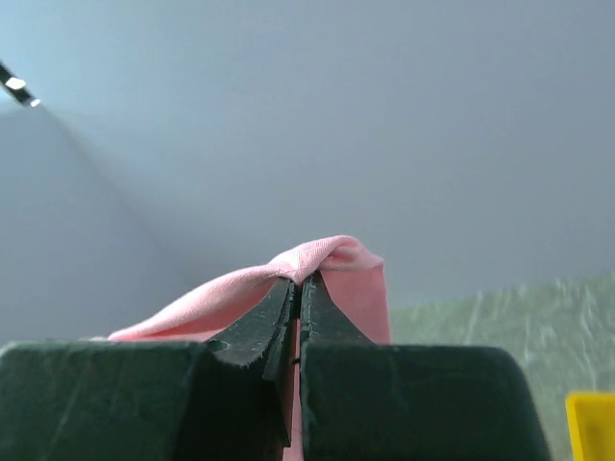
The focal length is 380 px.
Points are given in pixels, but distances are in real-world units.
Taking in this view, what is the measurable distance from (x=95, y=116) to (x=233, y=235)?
1.475 ft

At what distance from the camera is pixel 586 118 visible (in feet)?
2.06

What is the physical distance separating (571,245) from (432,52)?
48.4 cm

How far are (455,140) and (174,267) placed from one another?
89.6 centimetres

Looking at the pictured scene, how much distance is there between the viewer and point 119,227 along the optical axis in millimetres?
1056

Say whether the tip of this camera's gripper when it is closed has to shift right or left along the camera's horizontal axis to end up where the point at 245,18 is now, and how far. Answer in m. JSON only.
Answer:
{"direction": "left", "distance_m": 0.124}

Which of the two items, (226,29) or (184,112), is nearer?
(226,29)

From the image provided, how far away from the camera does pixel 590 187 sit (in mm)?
692

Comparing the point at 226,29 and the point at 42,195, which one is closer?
the point at 226,29

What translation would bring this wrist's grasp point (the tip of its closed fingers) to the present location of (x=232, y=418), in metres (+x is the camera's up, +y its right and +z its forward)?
(-0.005, -0.005, -0.102)

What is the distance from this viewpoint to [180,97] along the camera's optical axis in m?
0.83

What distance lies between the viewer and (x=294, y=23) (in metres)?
0.68

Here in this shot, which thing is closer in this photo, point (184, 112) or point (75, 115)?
point (184, 112)

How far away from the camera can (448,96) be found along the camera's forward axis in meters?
0.67

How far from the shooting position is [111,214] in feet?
3.43

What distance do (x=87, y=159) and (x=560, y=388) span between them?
120.0 centimetres

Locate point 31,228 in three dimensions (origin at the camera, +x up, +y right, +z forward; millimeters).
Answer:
(1, -654, 861)

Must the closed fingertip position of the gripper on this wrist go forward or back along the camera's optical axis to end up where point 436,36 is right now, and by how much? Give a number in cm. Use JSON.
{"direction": "forward", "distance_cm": 47.6}

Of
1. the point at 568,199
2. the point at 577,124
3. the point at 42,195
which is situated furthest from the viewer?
the point at 42,195

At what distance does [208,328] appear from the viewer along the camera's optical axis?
16.8 cm

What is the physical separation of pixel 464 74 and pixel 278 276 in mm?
641

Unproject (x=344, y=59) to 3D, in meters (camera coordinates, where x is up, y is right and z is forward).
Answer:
(0.309, 0.053, 0.686)

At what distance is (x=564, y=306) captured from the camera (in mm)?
757

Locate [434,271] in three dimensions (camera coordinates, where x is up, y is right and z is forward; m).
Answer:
(-0.102, 0.285, 0.901)

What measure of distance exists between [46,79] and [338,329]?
1132 millimetres

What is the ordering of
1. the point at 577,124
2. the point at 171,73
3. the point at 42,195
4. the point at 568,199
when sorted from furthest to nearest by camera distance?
the point at 42,195 > the point at 171,73 > the point at 568,199 > the point at 577,124

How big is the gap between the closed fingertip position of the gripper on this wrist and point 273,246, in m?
0.86
